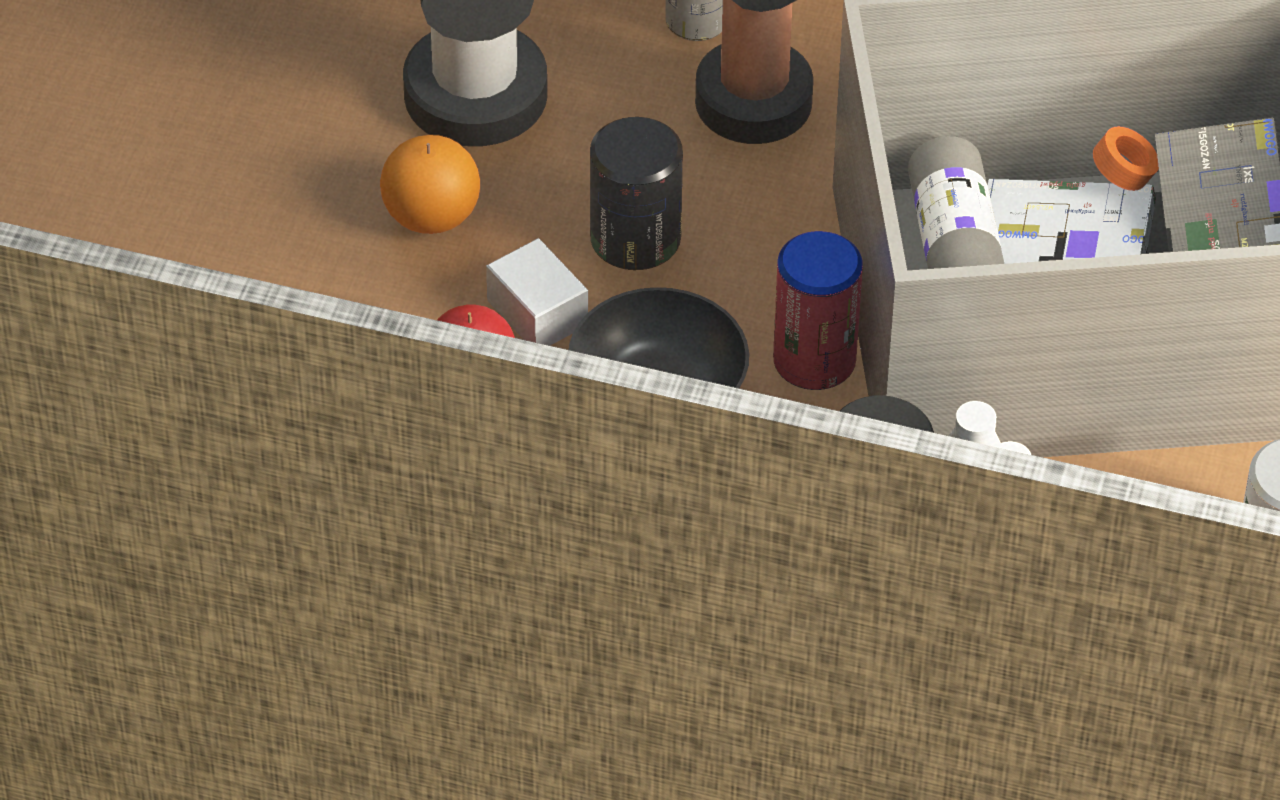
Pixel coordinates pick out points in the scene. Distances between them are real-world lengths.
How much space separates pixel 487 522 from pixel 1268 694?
1.821ft

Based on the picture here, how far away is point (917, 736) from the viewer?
3.09 m

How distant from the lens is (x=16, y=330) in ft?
9.95

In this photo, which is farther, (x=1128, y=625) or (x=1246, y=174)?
(x=1246, y=174)

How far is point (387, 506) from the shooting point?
10.049 ft

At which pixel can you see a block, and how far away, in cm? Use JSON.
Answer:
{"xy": [536, 294], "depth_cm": 343.2}

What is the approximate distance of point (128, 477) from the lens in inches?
123.08

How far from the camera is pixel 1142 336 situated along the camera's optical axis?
328.5 centimetres

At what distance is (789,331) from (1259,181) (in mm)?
391

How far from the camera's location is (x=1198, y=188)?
342.2cm

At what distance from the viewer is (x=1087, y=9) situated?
3423 millimetres

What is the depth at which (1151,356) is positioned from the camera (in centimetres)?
330.4

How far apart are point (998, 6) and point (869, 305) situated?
0.853ft

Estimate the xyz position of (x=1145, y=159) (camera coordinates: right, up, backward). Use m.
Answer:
(0.405, 0.192, -3.470)

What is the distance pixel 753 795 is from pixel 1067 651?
0.34 meters

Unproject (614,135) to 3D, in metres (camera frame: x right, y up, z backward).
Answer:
(-0.020, 0.211, -3.454)

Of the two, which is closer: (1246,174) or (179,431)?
(179,431)

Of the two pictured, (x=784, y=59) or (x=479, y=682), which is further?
(x=784, y=59)
